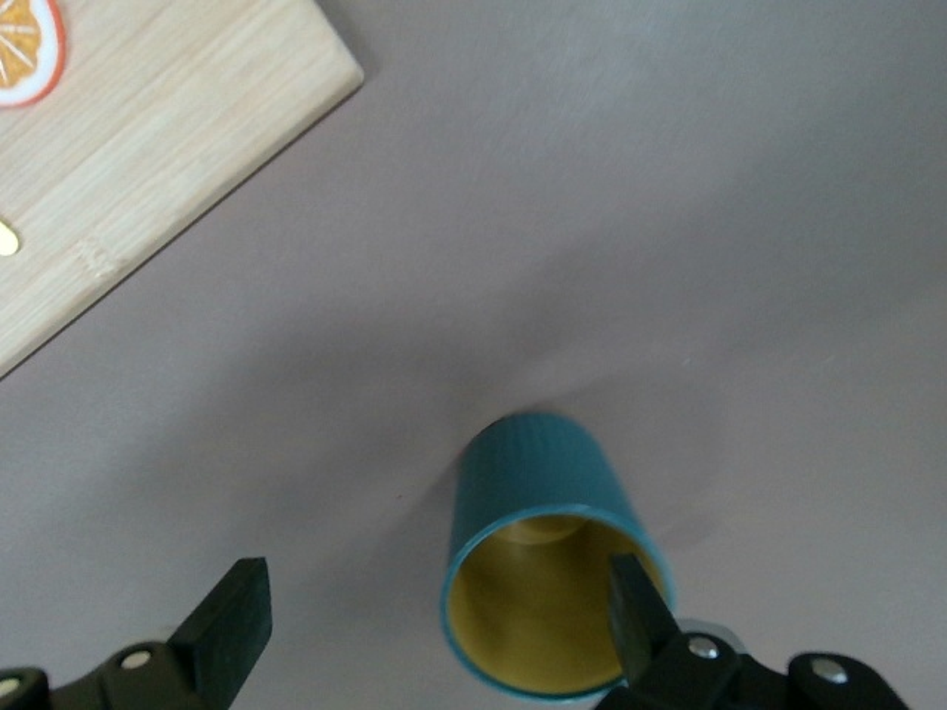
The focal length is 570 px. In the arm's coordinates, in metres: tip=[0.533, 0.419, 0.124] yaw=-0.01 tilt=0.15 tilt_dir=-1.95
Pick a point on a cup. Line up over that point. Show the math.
Cup: pixel (521, 543)
Where the gripper would land: (465, 419)
Error right in the picture ≈ 0.028 m
Error up in the picture ≈ -0.062 m
Picture right, in the arm's axes = (cos(yaw), sin(yaw)) = (cos(-0.01), sin(-0.01)) = (1.000, -0.010)
Picture up, in the arm's axes = (-sin(yaw), cos(yaw)) = (0.010, 1.000)
Move = error right × picture right + error up × picture up = 0.028 × (1.000, -0.010) + (-0.062) × (0.010, 1.000) = (0.027, -0.062) m
New position = tip + move = (0.533, 0.419) + (0.027, -0.062) = (0.560, 0.357) m
Length of the move = √(0.027² + (-0.062)²) = 0.068 m
Lined up before moving (within 0.02 m)? 0.068 ≥ 0.02, so no
